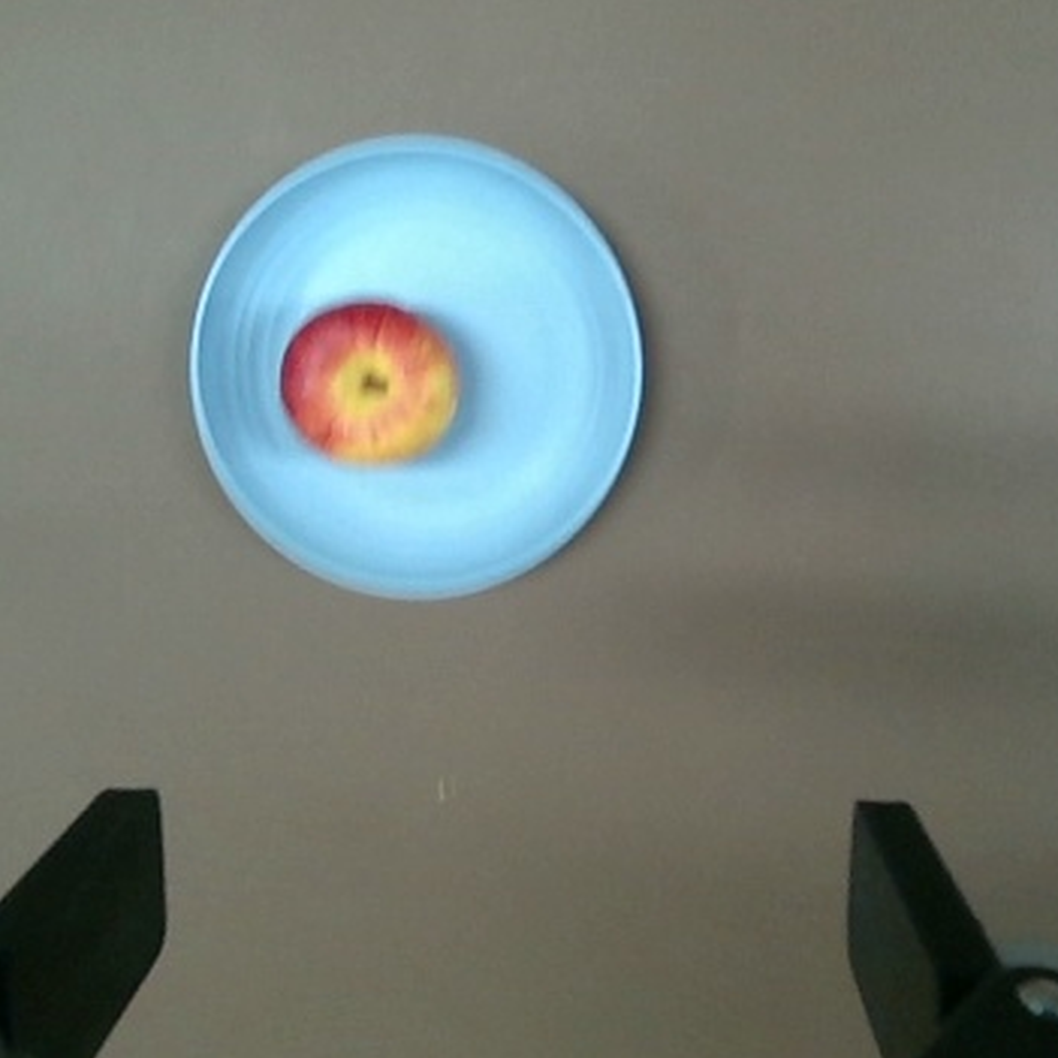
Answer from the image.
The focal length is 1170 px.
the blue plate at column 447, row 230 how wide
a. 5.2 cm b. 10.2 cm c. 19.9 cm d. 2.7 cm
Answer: c. 19.9 cm
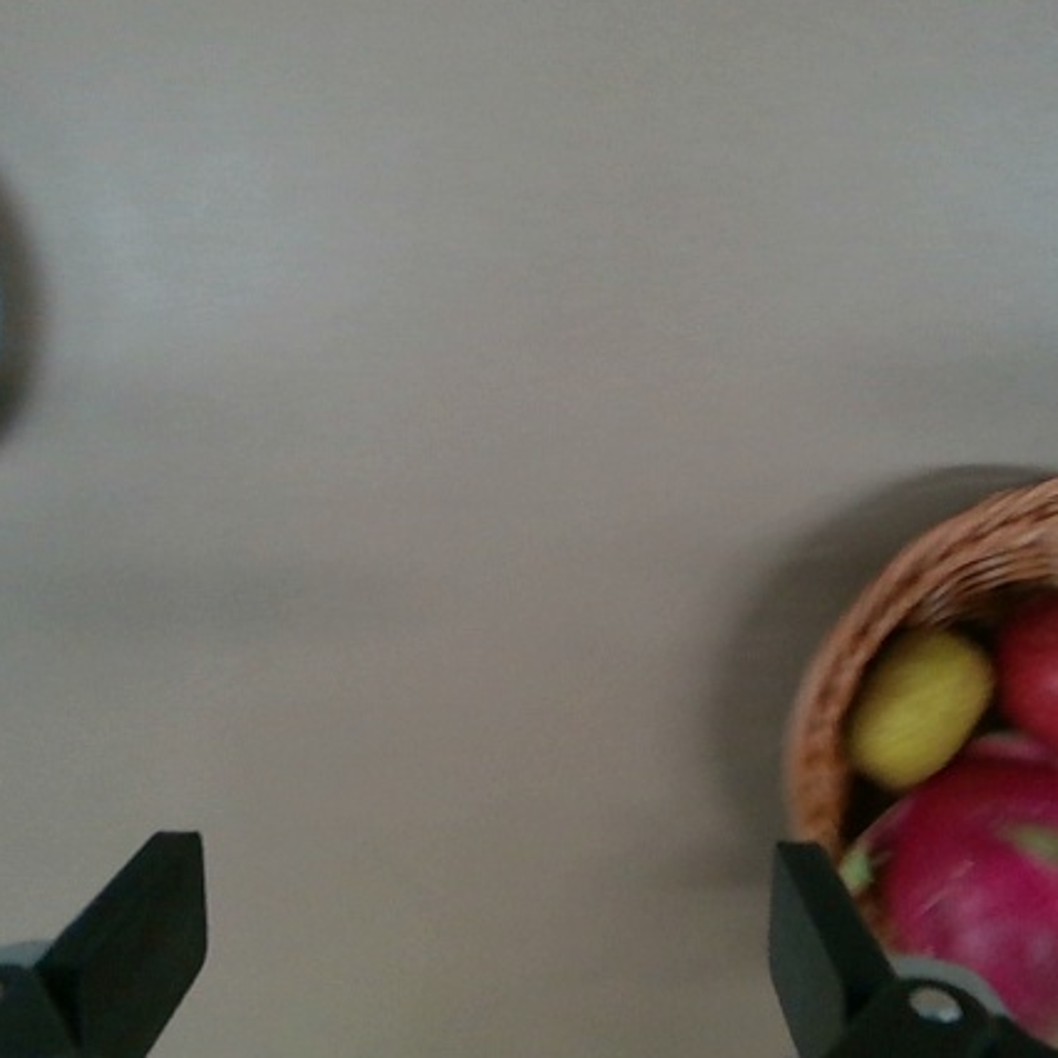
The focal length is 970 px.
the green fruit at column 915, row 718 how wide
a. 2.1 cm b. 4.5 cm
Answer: b. 4.5 cm
